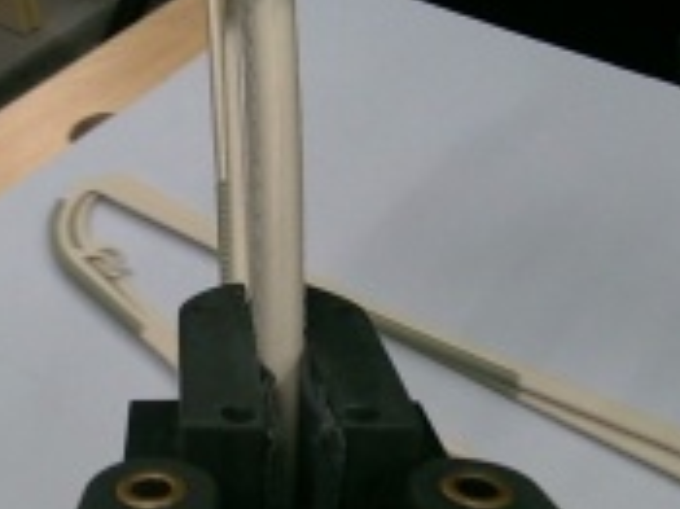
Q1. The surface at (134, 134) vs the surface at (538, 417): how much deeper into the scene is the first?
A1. Around 5.4 inches

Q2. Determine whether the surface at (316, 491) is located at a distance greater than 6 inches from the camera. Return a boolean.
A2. False

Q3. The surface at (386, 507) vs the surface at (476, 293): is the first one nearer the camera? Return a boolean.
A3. True

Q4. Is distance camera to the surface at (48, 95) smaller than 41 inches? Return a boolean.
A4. True

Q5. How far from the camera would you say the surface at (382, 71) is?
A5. Around 24.1 inches

